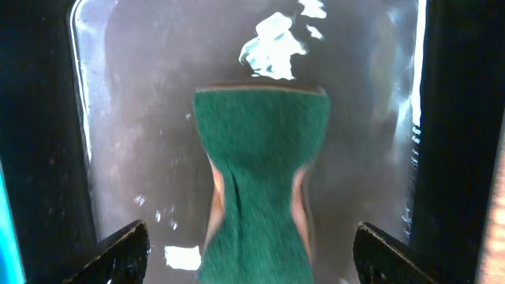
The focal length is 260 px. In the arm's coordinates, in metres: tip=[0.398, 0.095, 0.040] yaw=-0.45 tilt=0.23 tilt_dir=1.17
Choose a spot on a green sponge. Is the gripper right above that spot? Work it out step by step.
Green sponge: at (262, 121)
Where the gripper would land: (251, 190)
Offset right in the image ~ 0.005 m
Offset up in the image ~ 0.040 m
Image right, in the arm's axes = (cos(yaw), sin(yaw)) = (cos(-0.45), sin(-0.45)) = (0.900, -0.435)
Image up, in the arm's axes = (-sin(yaw), cos(yaw)) = (0.435, 0.900)
Move = offset right * image right + offset up * image up = 0.005 * (0.900, -0.435) + 0.040 * (0.435, 0.900) = (0.022, 0.034) m
Target = tip + move = (0.398, 0.095) + (0.022, 0.034) = (0.420, 0.129) m
Distance to move = sqrt(0.022**2 + 0.034**2) = 0.040 m
Lined up (within 0.02 m)? 0.040 >= 0.02, so no
